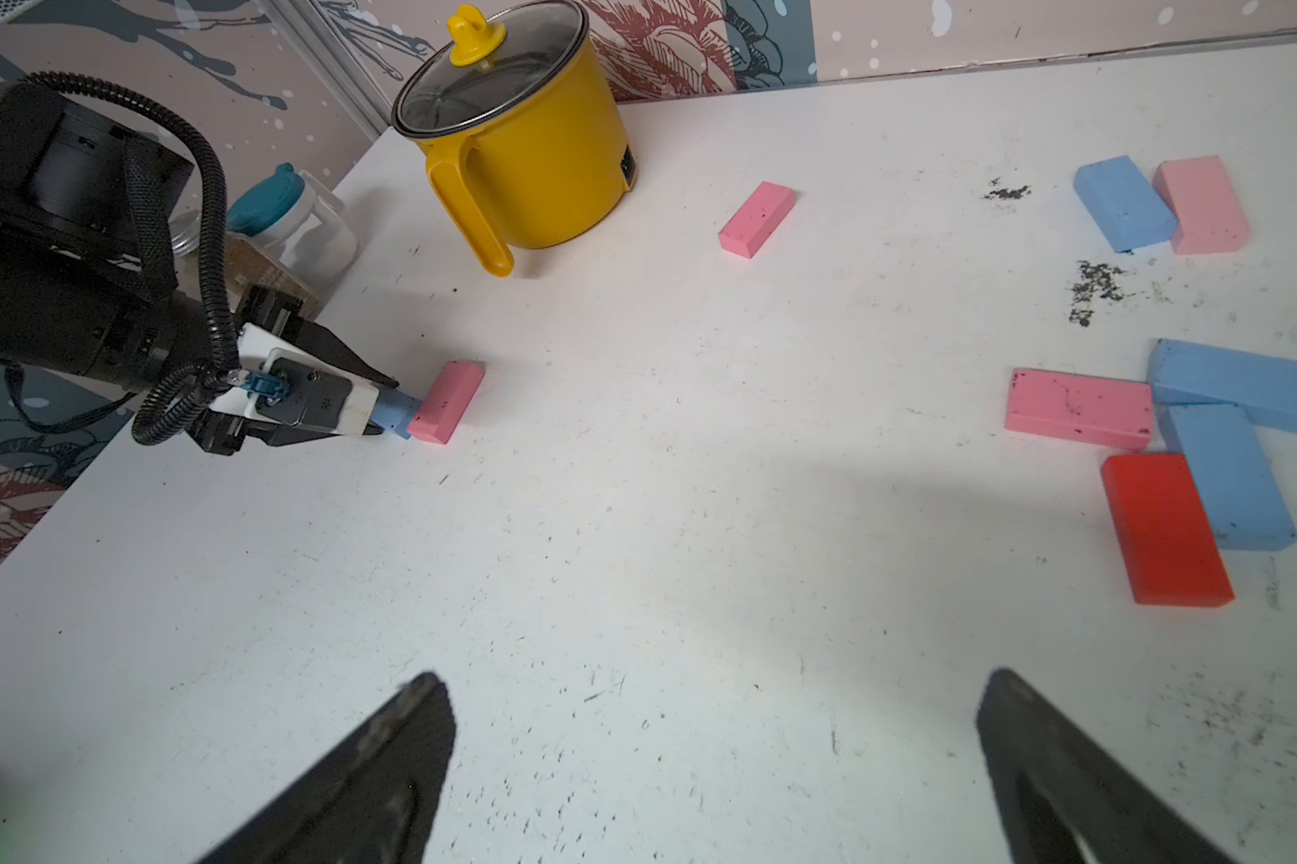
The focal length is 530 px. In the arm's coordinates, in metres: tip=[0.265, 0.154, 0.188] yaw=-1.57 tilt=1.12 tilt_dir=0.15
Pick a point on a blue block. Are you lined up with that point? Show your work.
Blue block: pixel (1205, 431)
Spot straight below the gripper: (833, 766)
Offset right in the image ≈ 0.186 m
Offset up in the image ≈ 0.118 m
Image right, in the arm's axes = (cos(yaw), sin(yaw)) = (cos(-1.57), sin(-1.57)) = (0.001, -1.000)
Image up, in the arm's axes = (-sin(yaw), cos(yaw)) = (1.000, 0.001)
Move = offset right * image right + offset up * image up = 0.186 * (0.001, -1.000) + 0.118 * (1.000, 0.001) = (0.118, -0.186) m
New position = tip + move = (0.265, 0.154) + (0.118, -0.186) = (0.383, -0.032) m
Length of the move = sqrt(0.118^2 + (-0.186)^2) = 0.220 m
Lined up (within 0.02 m)? 0.220 >= 0.02, so no
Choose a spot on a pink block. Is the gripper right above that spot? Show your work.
Pink block: pixel (1079, 408)
Spot straight below the gripper: (833, 766)
Offset right in the image ≈ 0.140 m
Offset up in the image ≈ 0.138 m
Image right, in the arm's axes = (cos(yaw), sin(yaw)) = (cos(-1.57), sin(-1.57)) = (0.001, -1.000)
Image up, in the arm's axes = (-sin(yaw), cos(yaw)) = (1.000, 0.001)
Move = offset right * image right + offset up * image up = 0.140 * (0.001, -1.000) + 0.138 * (1.000, 0.001) = (0.138, -0.140) m
New position = tip + move = (0.265, 0.154) + (0.138, -0.140) = (0.403, 0.014) m
Length of the move = sqrt(0.138^2 + (-0.140)^2) = 0.197 m
Lined up (within 0.02 m)? 0.197 >= 0.02, so no
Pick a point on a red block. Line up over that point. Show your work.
Red block: pixel (1174, 566)
Spot straight below the gripper: (833, 766)
Offset right in the image ≈ 0.151 m
Offset up in the image ≈ 0.064 m
Image right, in the arm's axes = (cos(yaw), sin(yaw)) = (cos(-1.57), sin(-1.57)) = (0.001, -1.000)
Image up, in the arm's axes = (-sin(yaw), cos(yaw)) = (1.000, 0.001)
Move = offset right * image right + offset up * image up = 0.151 * (0.001, -1.000) + 0.064 * (1.000, 0.001) = (0.064, -0.151) m
New position = tip + move = (0.265, 0.154) + (0.064, -0.151) = (0.329, 0.003) m
Length of the move = sqrt(0.064^2 + (-0.151)^2) = 0.164 m
Lined up before the move (within 0.02 m)? 0.164 >= 0.02, so no
